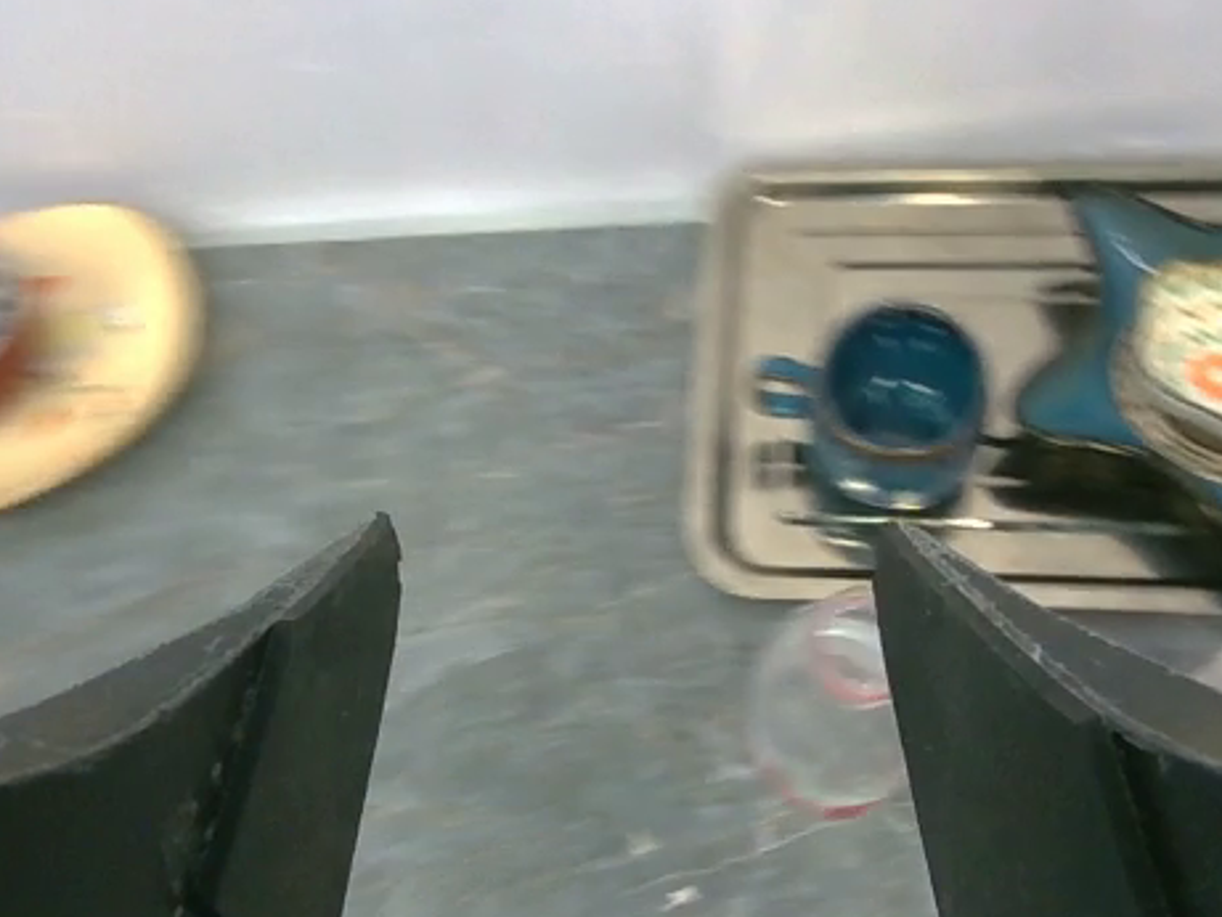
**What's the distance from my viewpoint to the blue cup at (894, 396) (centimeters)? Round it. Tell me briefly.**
Roughly 50 cm from the viewpoint.

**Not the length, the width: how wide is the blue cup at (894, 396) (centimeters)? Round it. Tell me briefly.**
Best guess: 8 cm.

